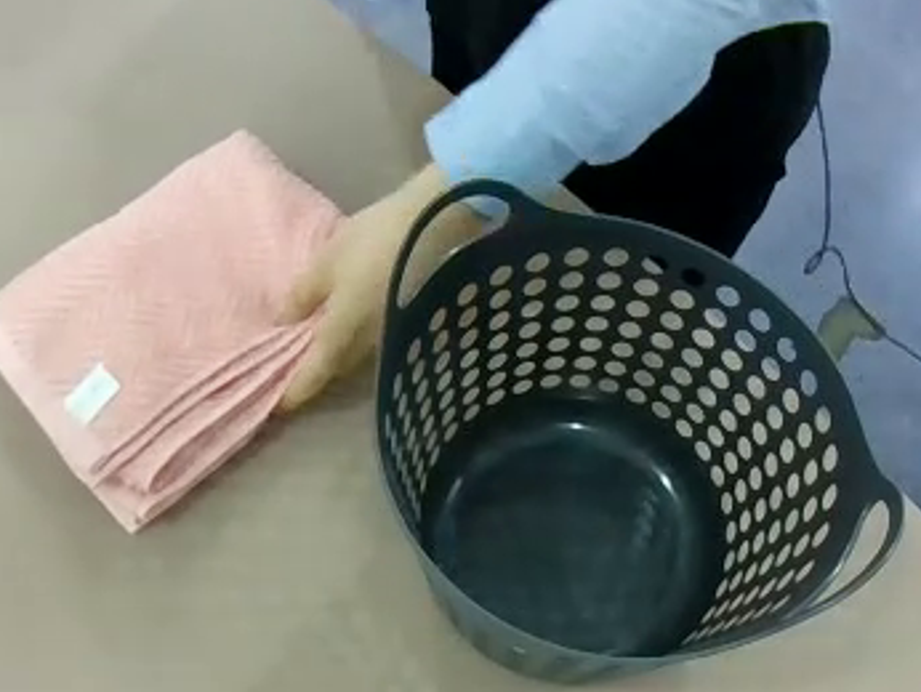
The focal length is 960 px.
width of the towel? 10.1 in
